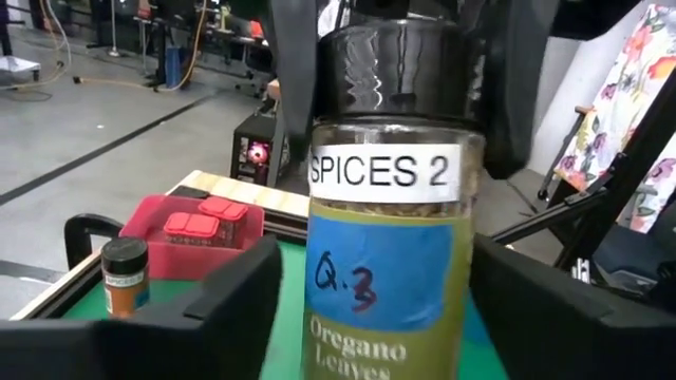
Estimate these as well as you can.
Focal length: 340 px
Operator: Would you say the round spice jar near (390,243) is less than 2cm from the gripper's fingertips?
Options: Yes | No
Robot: No
